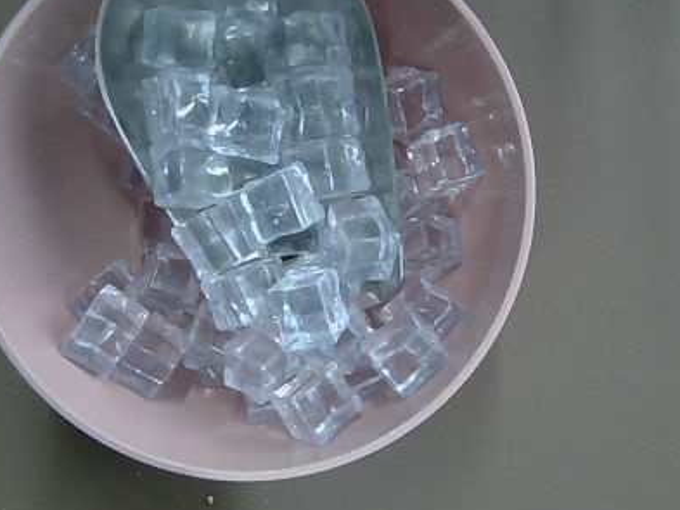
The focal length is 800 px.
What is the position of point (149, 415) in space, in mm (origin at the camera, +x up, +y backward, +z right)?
(-62, -306, -73)

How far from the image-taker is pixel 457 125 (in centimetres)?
32.1

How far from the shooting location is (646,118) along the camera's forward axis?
371 mm

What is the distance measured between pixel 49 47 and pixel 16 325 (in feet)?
0.34

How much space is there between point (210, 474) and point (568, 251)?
0.20 meters

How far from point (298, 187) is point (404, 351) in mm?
73

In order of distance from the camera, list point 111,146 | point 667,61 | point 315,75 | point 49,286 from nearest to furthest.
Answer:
point 315,75 < point 49,286 < point 111,146 < point 667,61

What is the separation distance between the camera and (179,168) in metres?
0.29

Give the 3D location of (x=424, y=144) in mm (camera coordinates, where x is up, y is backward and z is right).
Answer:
(45, -326, 35)

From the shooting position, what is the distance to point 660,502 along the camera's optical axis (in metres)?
0.36

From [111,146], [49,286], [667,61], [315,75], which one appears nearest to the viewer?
[315,75]

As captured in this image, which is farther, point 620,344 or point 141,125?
point 620,344

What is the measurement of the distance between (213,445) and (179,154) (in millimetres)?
108

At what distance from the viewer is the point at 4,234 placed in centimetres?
29.5

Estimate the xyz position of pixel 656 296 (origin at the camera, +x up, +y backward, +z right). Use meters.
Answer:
(-0.019, -0.368, 0.148)

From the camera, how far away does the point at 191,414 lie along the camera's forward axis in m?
0.32

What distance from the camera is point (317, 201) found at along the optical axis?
284mm

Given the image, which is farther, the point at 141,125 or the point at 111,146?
the point at 111,146

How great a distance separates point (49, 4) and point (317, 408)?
0.565 ft

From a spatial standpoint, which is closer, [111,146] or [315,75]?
[315,75]

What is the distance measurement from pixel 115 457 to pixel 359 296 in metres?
0.15

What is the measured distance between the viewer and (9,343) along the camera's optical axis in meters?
0.28

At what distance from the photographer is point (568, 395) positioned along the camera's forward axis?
0.37m
